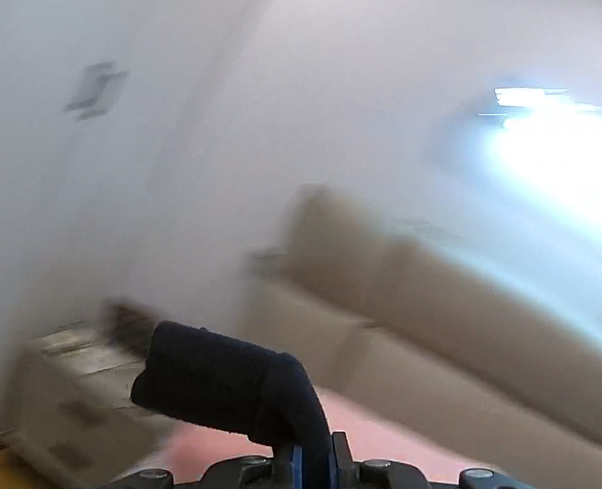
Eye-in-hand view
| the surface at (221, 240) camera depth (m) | 1.564 |
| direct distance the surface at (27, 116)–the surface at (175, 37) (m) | 0.537 |
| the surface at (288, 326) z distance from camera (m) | 1.190 |
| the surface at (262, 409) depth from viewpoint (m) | 0.117 |
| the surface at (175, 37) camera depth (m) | 1.300 |
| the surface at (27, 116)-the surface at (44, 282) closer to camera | surface at (27, 116) |
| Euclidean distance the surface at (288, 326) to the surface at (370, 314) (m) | 0.213 |
